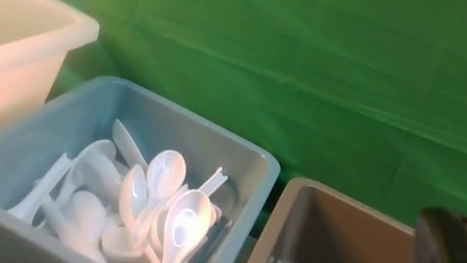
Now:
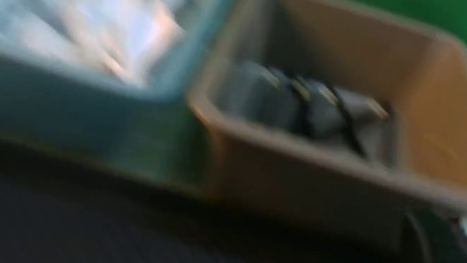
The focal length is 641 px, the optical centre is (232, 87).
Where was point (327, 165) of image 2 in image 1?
out of view
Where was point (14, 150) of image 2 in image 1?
out of view
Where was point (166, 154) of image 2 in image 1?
out of view
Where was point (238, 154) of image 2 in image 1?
out of view
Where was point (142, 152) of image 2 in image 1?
out of view
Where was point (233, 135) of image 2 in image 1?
out of view
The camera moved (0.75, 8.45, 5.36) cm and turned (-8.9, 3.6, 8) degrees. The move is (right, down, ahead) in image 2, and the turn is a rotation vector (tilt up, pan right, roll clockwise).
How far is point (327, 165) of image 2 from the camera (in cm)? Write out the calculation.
Same point in image 1: out of view, so can't triangulate
Depth ~ 38.2 cm
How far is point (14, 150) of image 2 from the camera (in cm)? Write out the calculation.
Same point in image 1: out of view, so can't triangulate
Depth ~ 43.9 cm
